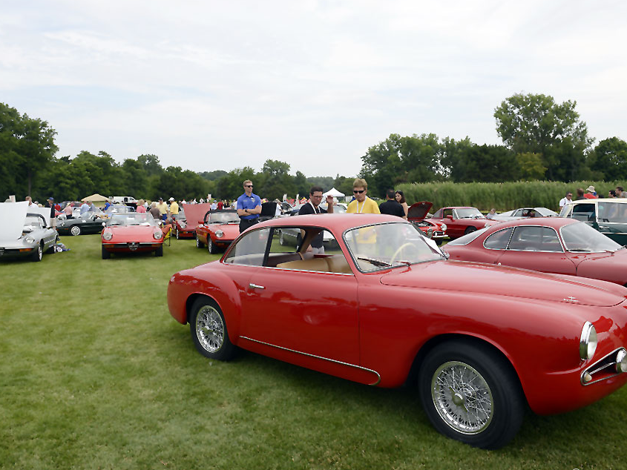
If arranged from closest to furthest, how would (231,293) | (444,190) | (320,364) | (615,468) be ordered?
1. (615,468)
2. (320,364)
3. (231,293)
4. (444,190)

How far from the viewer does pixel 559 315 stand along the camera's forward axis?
282 cm

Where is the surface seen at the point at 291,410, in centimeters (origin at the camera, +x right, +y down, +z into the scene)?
(-18, 146, 376)

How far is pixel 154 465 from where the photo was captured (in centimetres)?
302

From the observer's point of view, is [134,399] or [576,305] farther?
[134,399]

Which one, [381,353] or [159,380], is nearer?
[381,353]

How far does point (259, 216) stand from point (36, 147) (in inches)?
2711

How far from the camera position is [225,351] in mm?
4779

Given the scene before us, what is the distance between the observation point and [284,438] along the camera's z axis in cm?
332

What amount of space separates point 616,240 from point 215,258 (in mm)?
9847

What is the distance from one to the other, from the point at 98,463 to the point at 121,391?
1188 millimetres

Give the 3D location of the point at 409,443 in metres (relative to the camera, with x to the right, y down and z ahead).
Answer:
(0.68, 1.48, 3.19)

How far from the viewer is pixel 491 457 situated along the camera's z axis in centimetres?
299

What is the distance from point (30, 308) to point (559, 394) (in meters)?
7.50

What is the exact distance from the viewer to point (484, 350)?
9.91ft

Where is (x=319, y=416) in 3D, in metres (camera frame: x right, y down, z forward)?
(0.05, 1.47, 3.63)

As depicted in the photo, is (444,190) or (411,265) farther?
(444,190)

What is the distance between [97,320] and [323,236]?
4.18 metres

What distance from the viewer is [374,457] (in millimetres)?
3053

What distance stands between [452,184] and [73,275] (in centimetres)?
3390

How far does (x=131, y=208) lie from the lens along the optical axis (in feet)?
94.4

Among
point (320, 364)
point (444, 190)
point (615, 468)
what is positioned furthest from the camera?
point (444, 190)

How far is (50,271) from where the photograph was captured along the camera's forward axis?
10906 millimetres
